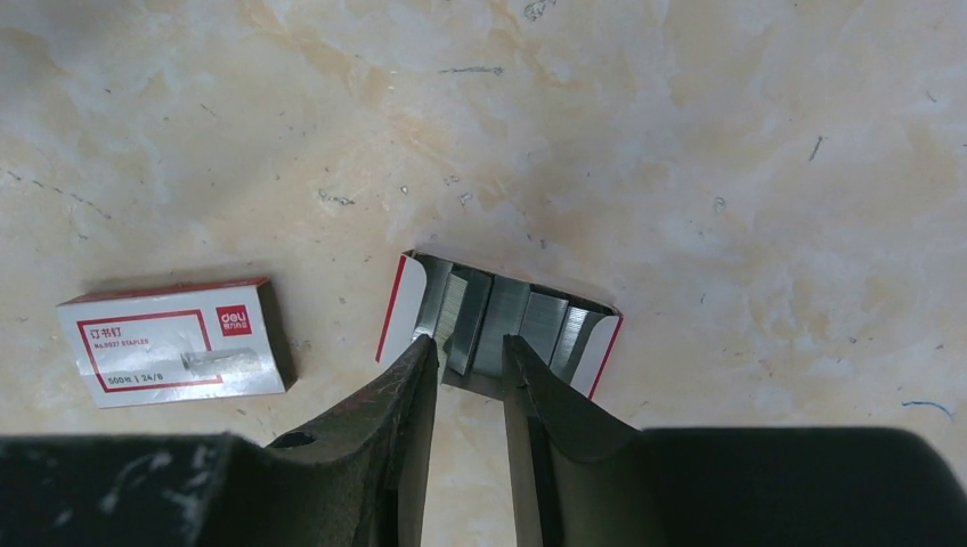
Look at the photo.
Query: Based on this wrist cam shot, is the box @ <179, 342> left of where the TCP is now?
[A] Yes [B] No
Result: [A] Yes
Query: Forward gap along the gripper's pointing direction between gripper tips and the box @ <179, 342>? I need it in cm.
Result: 0.6 centimeters
